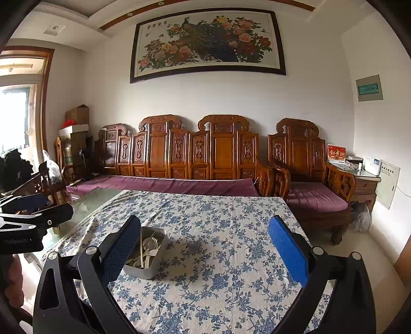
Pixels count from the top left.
Q: From where the camera stands, is the point at (330, 247) or the point at (246, 101) closer?
A: The point at (330, 247)
Q: Does the point at (196, 224) lie beyond 160 cm of the camera? Write 1 for yes and 0 for no.
A: 0
Q: I'd like the distance from the camera to the point at (325, 220). Use centimeters.
A: Roughly 88.8 cm
Q: Along the viewing direction, how far away is the point at (316, 175)? Use centimeters.
A: Roughly 136.5 cm
Q: What's the distance between the point at (330, 247) and the point at (246, 101)? Use centimeters.
A: Roughly 161.8 cm
Q: If I'm looking through this camera, how far away is the point at (256, 264)? Use centimeters.
A: Roughly 43.1 cm
